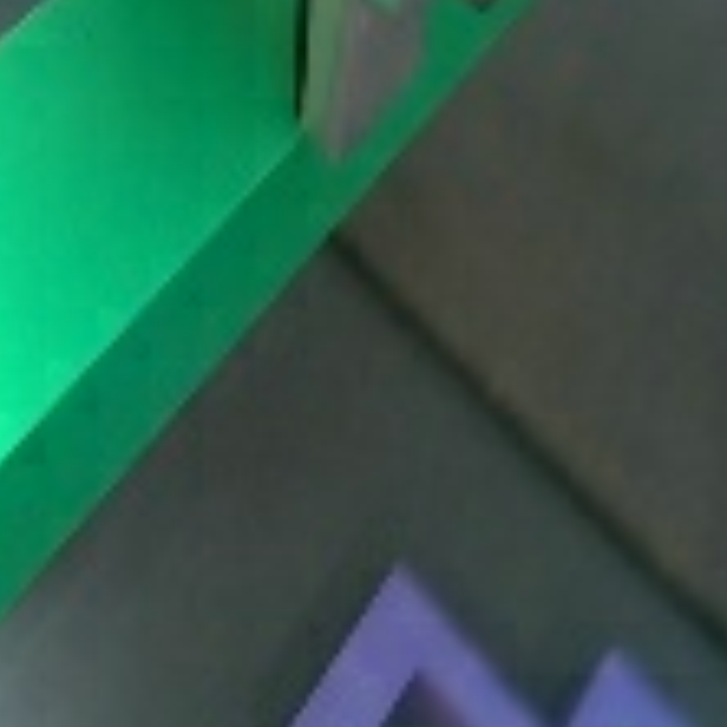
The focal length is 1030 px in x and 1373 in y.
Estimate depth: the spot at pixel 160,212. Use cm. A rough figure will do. 14cm or so.
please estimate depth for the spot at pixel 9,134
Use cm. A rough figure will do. I'd say 14cm.
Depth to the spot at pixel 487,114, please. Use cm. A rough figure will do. Around 39cm.
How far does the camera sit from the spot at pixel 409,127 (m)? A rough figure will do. Around 0.19m.
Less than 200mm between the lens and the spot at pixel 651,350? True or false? false
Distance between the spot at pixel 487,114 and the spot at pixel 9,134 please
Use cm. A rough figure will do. 28cm or so.
